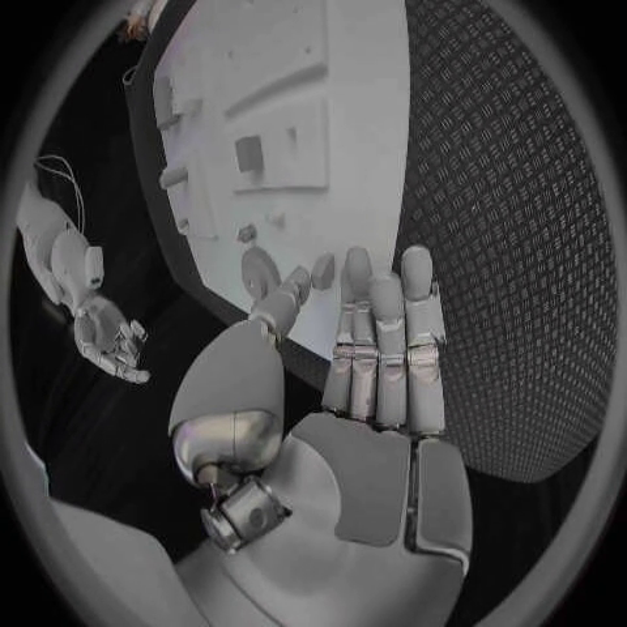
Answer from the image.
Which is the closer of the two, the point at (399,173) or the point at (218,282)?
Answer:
The point at (399,173) is nearer the lens.
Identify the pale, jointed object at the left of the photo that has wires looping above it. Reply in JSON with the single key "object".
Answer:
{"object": "robot arm and hand"}
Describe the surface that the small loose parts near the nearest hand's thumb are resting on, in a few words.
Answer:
A smooth, pale tabletop
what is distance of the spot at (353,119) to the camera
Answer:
Estimated at 9.0 cm.
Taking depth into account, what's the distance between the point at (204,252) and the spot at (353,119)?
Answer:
31.6 cm or so.
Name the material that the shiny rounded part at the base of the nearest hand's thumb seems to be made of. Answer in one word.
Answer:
Metal
